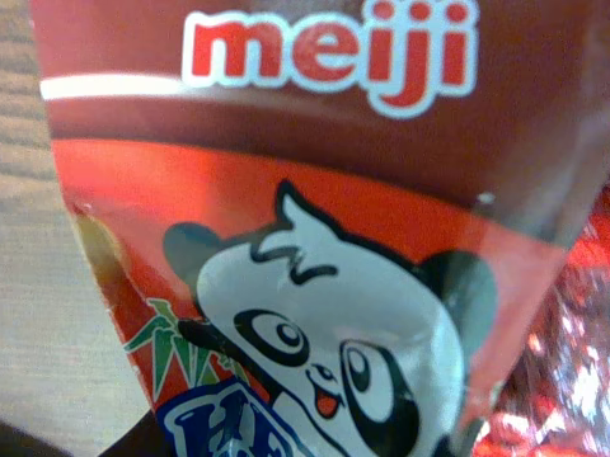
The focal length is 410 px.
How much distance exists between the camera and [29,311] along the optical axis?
208mm

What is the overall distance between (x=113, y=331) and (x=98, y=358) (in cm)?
2.0

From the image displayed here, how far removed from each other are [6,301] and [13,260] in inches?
0.95

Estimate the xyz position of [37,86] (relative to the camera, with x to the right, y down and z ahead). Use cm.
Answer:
(-12.2, -6.5, 17.9)

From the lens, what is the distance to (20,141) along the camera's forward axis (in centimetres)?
18.6

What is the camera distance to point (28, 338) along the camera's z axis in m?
0.212

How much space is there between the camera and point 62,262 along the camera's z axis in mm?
201

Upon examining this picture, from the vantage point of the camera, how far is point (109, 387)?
0.219m

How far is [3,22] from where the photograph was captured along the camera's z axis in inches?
6.79

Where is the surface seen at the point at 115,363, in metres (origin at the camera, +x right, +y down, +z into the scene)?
(-0.102, 0.073, 0.215)

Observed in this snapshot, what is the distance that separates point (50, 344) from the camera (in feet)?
0.699

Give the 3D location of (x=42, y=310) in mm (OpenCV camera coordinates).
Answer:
(-138, 43, 208)

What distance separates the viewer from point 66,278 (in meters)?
0.203

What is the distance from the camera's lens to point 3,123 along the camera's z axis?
18.4cm
